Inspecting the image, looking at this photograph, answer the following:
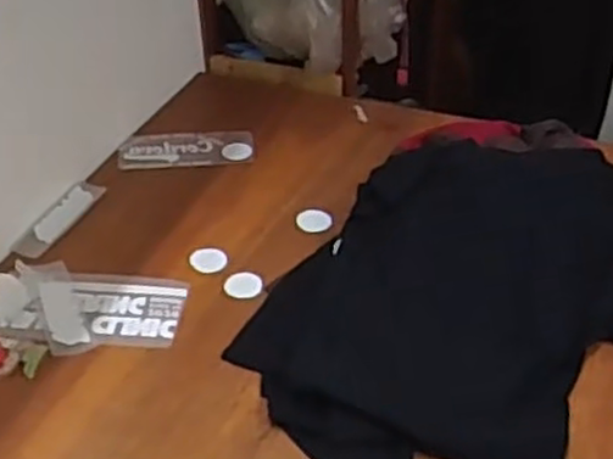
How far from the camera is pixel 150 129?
1662mm

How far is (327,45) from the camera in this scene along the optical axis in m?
1.65

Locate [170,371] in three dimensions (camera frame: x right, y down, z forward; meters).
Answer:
(-0.181, 0.188, 1.141)

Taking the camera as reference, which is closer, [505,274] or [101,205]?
[505,274]

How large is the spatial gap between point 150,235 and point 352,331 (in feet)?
1.32

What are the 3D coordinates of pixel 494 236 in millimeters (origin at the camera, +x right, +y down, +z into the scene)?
(247, 9, 1156)

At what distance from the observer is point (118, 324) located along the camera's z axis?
1216 millimetres

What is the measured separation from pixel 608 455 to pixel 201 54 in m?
1.16

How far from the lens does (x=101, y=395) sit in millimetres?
1118

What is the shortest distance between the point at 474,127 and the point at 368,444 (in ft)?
2.31

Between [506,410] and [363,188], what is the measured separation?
40.8 cm

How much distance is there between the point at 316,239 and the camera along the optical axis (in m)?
1.35

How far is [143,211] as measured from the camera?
1430mm

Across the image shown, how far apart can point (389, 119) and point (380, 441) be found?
779 millimetres

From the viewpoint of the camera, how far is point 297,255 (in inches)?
52.03

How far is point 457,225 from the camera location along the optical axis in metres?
1.18

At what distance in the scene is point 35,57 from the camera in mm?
1322

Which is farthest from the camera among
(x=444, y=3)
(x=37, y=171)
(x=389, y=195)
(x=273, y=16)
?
(x=444, y=3)

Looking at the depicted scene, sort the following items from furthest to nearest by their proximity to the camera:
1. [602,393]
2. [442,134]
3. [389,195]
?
[442,134]
[389,195]
[602,393]

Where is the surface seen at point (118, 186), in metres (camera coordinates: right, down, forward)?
(-0.328, -0.074, 1.481)

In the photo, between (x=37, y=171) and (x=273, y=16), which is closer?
(x=37, y=171)

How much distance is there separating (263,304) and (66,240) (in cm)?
36.2

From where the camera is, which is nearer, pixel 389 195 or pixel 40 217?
pixel 389 195
